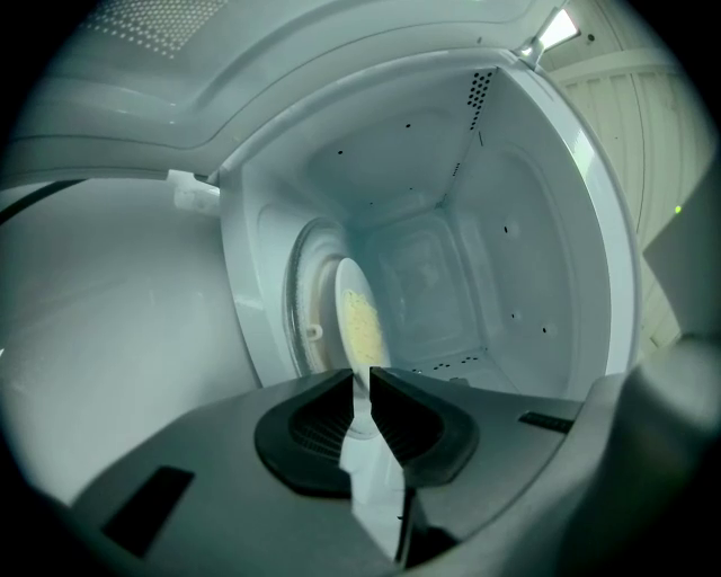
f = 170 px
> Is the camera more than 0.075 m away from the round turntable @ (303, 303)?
yes
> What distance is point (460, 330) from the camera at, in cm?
27.4 cm
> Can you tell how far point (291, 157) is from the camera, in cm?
9.2 cm
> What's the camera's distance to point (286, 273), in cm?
10.2 cm
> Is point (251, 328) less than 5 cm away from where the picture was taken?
no
